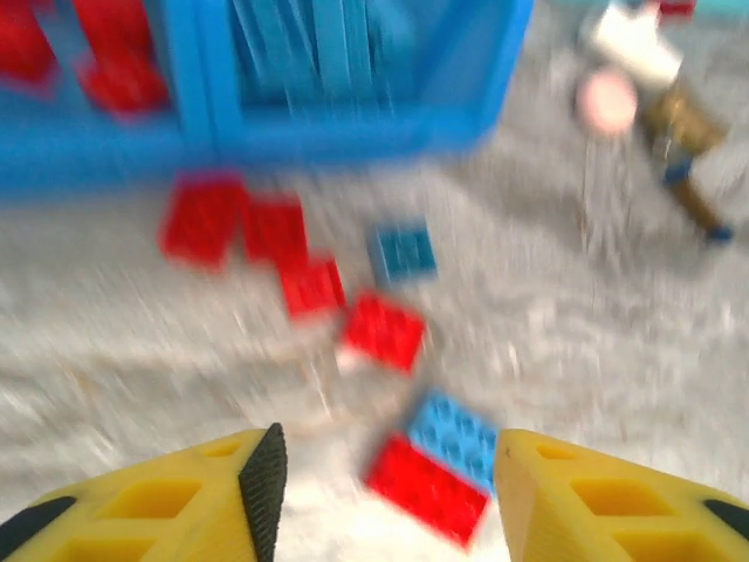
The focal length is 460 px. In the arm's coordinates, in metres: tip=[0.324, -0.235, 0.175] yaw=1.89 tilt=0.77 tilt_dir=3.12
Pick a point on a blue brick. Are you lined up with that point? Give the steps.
Blue brick: at (446, 430)
Where the gripper would land, going straight down: (292, 426)
Offset right in the image: about 0.081 m
Offset up in the image: about -0.003 m
Image right, in the arm's axes = (cos(yaw), sin(yaw)) = (cos(1.89), sin(1.89)) = (-0.314, 0.949)
Image up, in the arm's axes = (-sin(yaw), cos(yaw)) = (-0.949, -0.314)
Move = offset right * image right + offset up * image up = 0.081 * (-0.314, 0.949) + (-0.003) * (-0.949, -0.314) = (-0.023, 0.078) m
Goal = tip + move = (0.324, -0.235) + (-0.023, 0.078) = (0.301, -0.157) m
Distance to move = sqrt((-0.023)^2 + 0.078^2) = 0.081 m
Lined up (within 0.02 m)? 0.081 >= 0.02, so no
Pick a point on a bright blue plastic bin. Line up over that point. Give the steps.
Bright blue plastic bin: at (469, 40)
Where the gripper would land, going straight down: (292, 426)
Offset right in the image: about 0.074 m
Offset up in the image: about 0.200 m
Image right, in the arm's axes = (cos(yaw), sin(yaw)) = (cos(1.89), sin(1.89)) = (-0.314, 0.949)
Image up, in the arm's axes = (-sin(yaw), cos(yaw)) = (-0.949, -0.314)
Move = offset right * image right + offset up * image up = 0.074 * (-0.314, 0.949) + 0.200 * (-0.949, -0.314) = (-0.213, 0.007) m
Goal = tip + move = (0.324, -0.235) + (-0.213, 0.007) = (0.111, -0.228) m
Distance to move = sqrt((-0.213)^2 + 0.007^2) = 0.213 m
Lined up already (within 0.02 m)? 0.213 >= 0.02, so no
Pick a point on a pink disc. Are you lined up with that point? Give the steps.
Pink disc: at (606, 94)
Where the gripper would land, going straight down: (292, 426)
Offset right in the image: about 0.220 m
Offset up in the image: about 0.239 m
Image right, in the arm's axes = (cos(yaw), sin(yaw)) = (cos(1.89), sin(1.89)) = (-0.314, 0.949)
Image up, in the arm's axes = (-sin(yaw), cos(yaw)) = (-0.949, -0.314)
Move = offset right * image right + offset up * image up = 0.220 * (-0.314, 0.949) + 0.239 * (-0.949, -0.314) = (-0.296, 0.134) m
Goal = tip + move = (0.324, -0.235) + (-0.296, 0.134) = (0.028, -0.101) m
Distance to move = sqrt((-0.296)^2 + 0.134^2) = 0.325 m
Lined up (within 0.02 m)? 0.325 >= 0.02, so no
